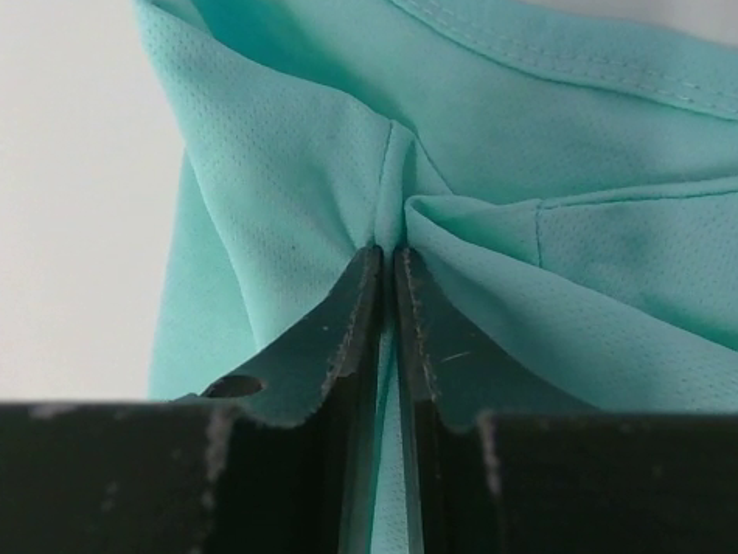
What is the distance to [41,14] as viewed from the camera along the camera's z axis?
0.211 m

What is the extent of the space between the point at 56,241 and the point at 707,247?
0.208 m

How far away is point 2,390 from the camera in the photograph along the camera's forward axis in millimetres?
230

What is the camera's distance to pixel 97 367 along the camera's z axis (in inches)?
8.31

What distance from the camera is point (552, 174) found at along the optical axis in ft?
0.515

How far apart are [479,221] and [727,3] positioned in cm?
7.2

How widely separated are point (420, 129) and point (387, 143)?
11 mm

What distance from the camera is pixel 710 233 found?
14.4 cm

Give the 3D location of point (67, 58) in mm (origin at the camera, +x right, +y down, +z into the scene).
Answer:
(-105, -77, 212)

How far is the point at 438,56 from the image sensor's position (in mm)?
159

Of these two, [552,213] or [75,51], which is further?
[75,51]

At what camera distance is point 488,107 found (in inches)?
6.20

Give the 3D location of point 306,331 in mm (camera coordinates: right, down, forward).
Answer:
(-10, 9, 100)

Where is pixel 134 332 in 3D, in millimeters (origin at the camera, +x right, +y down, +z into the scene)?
(-78, 19, 204)

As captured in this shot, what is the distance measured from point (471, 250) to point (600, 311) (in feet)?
0.110

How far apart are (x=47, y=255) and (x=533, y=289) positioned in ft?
0.572

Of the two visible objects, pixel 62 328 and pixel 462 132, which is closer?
pixel 462 132

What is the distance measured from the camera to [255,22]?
0.165m

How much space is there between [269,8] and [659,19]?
0.099m

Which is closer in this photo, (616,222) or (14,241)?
(616,222)

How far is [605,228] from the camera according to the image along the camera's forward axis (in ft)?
0.494
